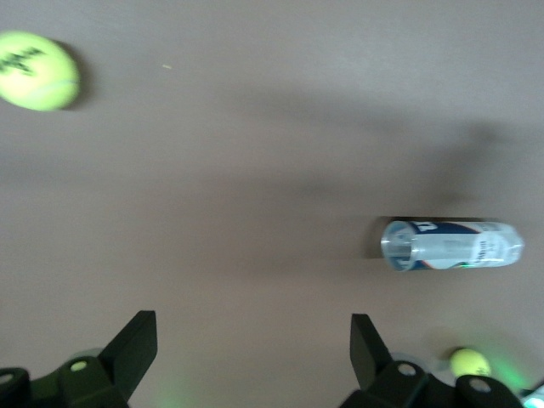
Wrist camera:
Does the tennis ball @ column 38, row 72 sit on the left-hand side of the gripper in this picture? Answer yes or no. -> yes
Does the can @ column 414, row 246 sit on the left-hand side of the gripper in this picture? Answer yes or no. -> no
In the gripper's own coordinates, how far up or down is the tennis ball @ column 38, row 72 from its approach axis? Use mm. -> 171 mm up in the tool frame.
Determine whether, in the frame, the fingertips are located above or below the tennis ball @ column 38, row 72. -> The fingertips appear below the tennis ball @ column 38, row 72 in the frame.
